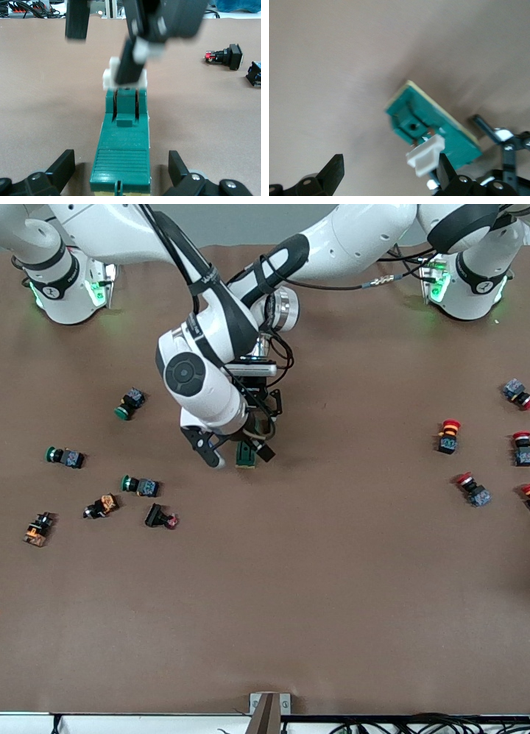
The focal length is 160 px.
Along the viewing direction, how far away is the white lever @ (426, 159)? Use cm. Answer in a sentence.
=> The white lever @ (426, 159) sits 14.4 cm from the camera.
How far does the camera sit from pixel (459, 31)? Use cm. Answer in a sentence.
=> Pixel (459, 31) sits 16.2 cm from the camera.
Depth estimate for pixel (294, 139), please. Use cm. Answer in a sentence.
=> Pixel (294, 139) lies at roughly 24.6 cm from the camera.
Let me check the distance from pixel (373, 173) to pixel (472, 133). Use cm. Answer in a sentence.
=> The estimated distance from pixel (472, 133) to pixel (373, 173) is 16.5 cm.
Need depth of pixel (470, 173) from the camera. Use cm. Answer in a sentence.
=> Pixel (470, 173) is at a depth of 23.1 cm.
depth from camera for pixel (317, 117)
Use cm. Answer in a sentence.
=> Along the camera's viewing axis, pixel (317, 117) is 22.5 cm out.
